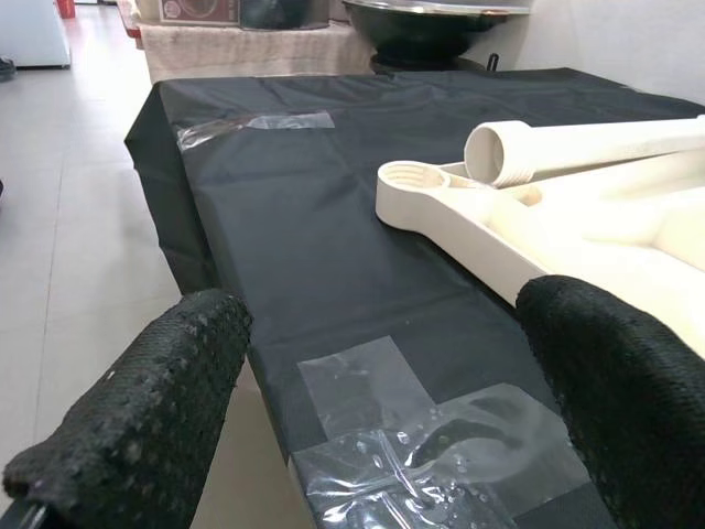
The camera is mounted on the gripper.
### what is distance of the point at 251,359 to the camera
233 mm.

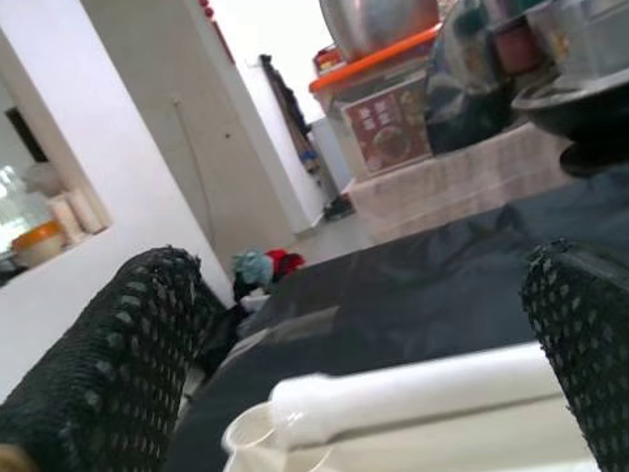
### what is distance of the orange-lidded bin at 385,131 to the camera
1195 mm.

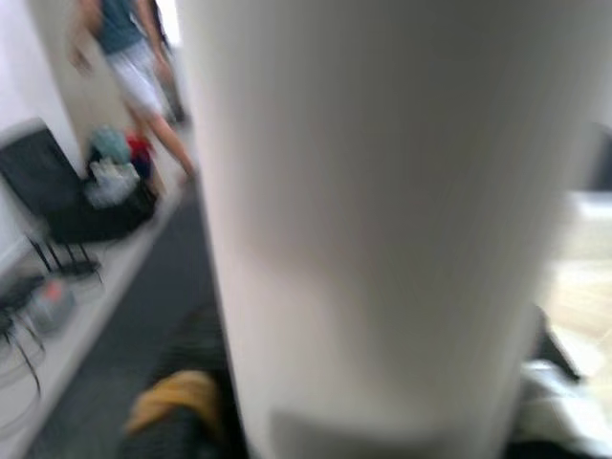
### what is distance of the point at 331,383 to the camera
62 mm.

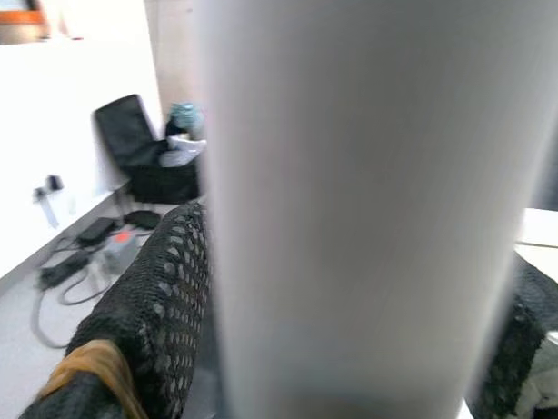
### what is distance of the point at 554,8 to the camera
44 mm.

